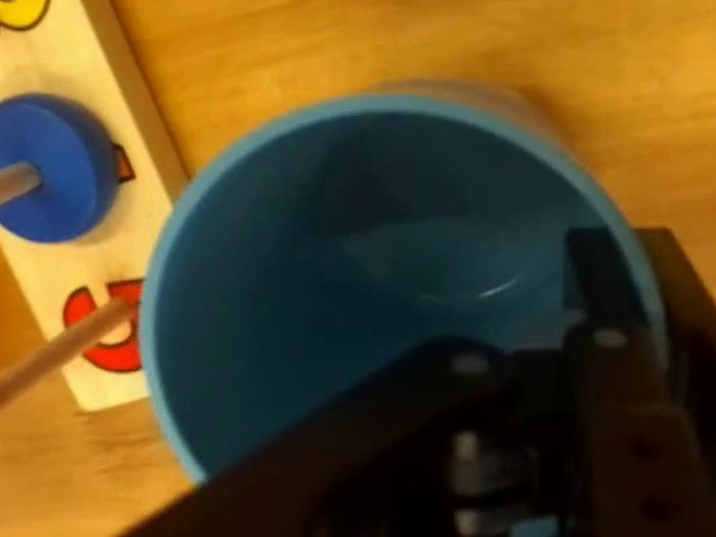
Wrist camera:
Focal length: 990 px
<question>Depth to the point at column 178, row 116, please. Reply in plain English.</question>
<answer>The point at column 178, row 116 is at a depth of 25.5 cm.</answer>
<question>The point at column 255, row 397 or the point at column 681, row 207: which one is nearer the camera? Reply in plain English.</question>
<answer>Comparing the point at column 255, row 397 and the point at column 681, row 207, the smaller distance from the camera belongs to the point at column 255, row 397.</answer>
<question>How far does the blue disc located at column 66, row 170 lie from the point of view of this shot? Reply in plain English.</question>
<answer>In camera coordinates, the blue disc located at column 66, row 170 has a depth of 24.7 cm.</answer>
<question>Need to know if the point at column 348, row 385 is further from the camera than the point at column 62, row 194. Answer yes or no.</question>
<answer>No</answer>
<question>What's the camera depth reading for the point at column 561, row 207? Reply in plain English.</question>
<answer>Looking through the camera, the point at column 561, row 207 is about 21.3 cm away.</answer>
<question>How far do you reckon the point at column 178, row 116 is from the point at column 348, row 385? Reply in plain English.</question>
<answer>The point at column 178, row 116 and the point at column 348, row 385 are 9.1 cm apart.</answer>
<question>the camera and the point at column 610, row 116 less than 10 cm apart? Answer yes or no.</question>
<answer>No</answer>
